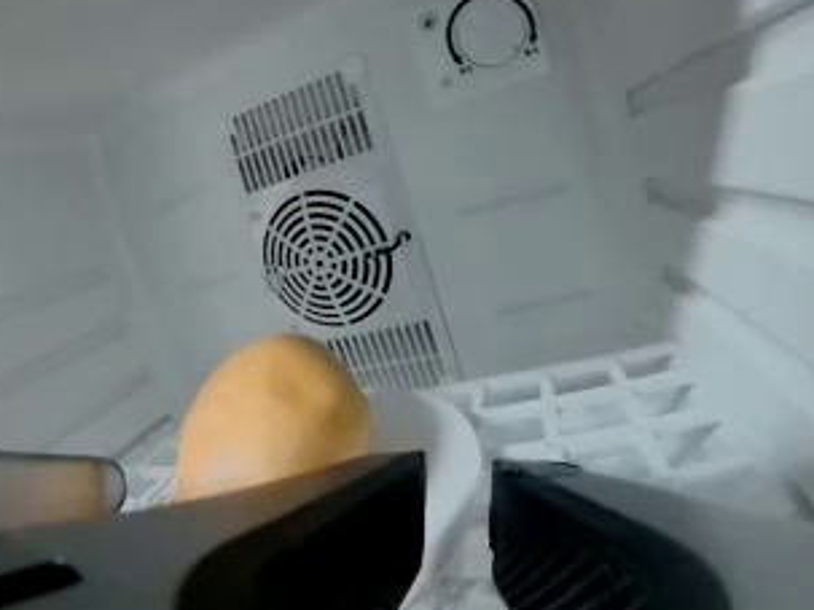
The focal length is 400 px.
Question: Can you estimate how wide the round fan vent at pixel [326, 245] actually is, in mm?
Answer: Close to 80 millimeters.

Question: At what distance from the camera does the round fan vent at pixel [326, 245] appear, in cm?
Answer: Maybe 21.5 centimeters.

